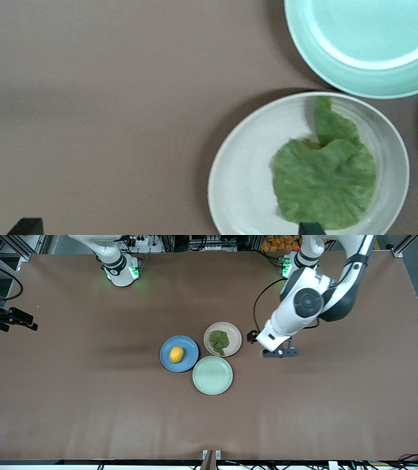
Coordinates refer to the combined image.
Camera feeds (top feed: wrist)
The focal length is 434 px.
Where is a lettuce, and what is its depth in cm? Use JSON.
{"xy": [326, 179], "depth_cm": 43.0}
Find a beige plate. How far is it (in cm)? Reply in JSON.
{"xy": [245, 192], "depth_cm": 44.0}
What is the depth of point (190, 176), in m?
0.435
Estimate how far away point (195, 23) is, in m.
0.393
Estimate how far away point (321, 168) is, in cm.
41.8
